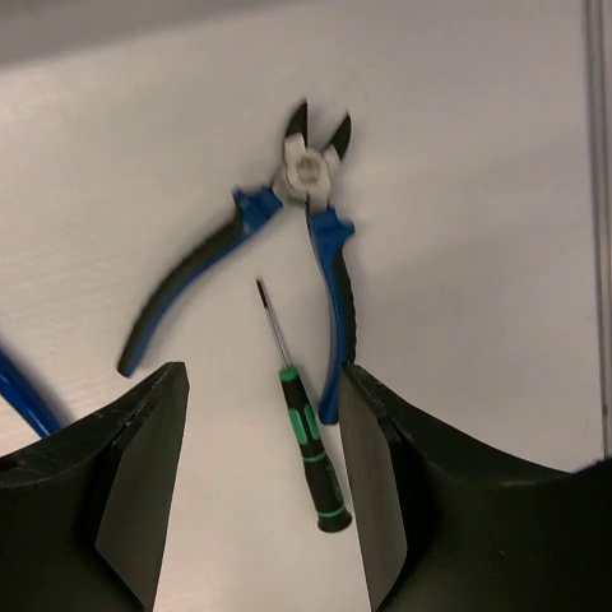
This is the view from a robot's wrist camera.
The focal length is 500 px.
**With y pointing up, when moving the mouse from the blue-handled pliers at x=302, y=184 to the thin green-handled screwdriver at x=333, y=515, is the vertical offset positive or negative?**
Negative

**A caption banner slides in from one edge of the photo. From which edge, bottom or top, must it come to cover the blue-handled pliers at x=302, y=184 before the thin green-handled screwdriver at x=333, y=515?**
Top

